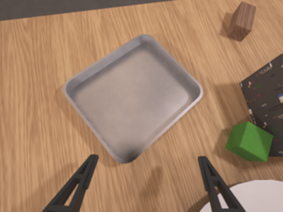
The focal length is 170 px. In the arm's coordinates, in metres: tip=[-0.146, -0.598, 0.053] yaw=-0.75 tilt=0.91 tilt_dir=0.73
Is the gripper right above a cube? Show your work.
Cube: pixel (249, 142)
Going straight down, the gripper lands at: (144, 156)
Error right in the picture ≈ 0.102 m
Error up in the picture ≈ 0.016 m
Picture right, in the arm's axes = (cos(yaw), sin(yaw)) = (cos(-0.75), sin(-0.75)) = (0.732, -0.682)
Picture up, in the arm's axes = (-sin(yaw), cos(yaw)) = (0.682, 0.732)
Move = error right × picture right + error up × picture up = 0.102 × (0.732, -0.682) + 0.016 × (0.682, 0.732) = (0.086, -0.058) m
New position = tip + move = (-0.146, -0.598) + (0.086, -0.058) = (-0.060, -0.656) m
Distance to move = √(0.086² + (-0.058)²) = 0.104 m
Lined up (within 0.02 m)? 0.104 ≥ 0.02, so no
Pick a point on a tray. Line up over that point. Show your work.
Tray: pixel (132, 96)
Going straight down, the gripper lands at: (144, 156)
Error right in the picture ≈ -0.017 m
Error up in the picture ≈ 0.066 m
Picture right, in the arm's axes = (cos(yaw), sin(yaw)) = (cos(-0.75), sin(-0.75)) = (0.732, -0.682)
Picture up, in the arm's axes = (-sin(yaw), cos(yaw)) = (0.682, 0.732)
Move = error right × picture right + error up × picture up = -0.017 × (0.732, -0.682) + 0.066 × (0.682, 0.732) = (0.033, 0.060) m
New position = tip + move = (-0.146, -0.598) + (0.033, 0.060) = (-0.113, -0.538) m
Distance to move = √(0.033² + 0.060²) = 0.068 m
Already lined up (within 0.02 m)? 0.068 ≥ 0.02, so no
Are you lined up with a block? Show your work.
Block: pixel (241, 21)
Going straight down, the gripper lands at: (144, 156)
Error right in the picture ≈ 0.126 m
Error up in the picture ≈ 0.177 m
Picture right, in the arm's axes = (cos(yaw), sin(yaw)) = (cos(-0.75), sin(-0.75)) = (0.732, -0.682)
Picture up, in the arm's axes = (-sin(yaw), cos(yaw)) = (0.682, 0.732)
Move = error right × picture right + error up × picture up = 0.126 × (0.732, -0.682) + 0.177 × (0.682, 0.732) = (0.213, 0.044) m
New position = tip + move = (-0.146, -0.598) + (0.213, 0.044) = (0.067, -0.554) m
Distance to move = √(0.213² + 0.044²) = 0.217 m
Lined up (within 0.02 m)? 0.217 ≥ 0.02, so no
